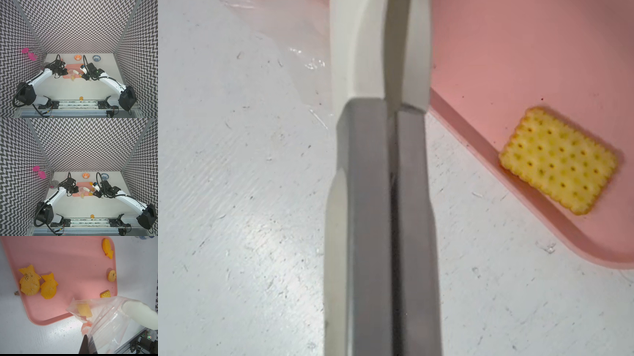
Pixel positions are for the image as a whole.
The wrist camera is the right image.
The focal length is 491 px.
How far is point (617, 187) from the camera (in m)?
0.23
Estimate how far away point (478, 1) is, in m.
0.27
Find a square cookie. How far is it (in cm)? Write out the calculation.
Position in the image: (558, 160)
Endpoints: (538, 191), (580, 128)
Span in pixels = sqrt((580 - 538)**2 + (191 - 128)**2) = 76 px
Physical span ~ 3.5 cm
Distance = focal length * physical span / span in pixels = 491 * 3.5 / 76 = 22.6 cm
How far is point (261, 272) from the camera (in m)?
0.28
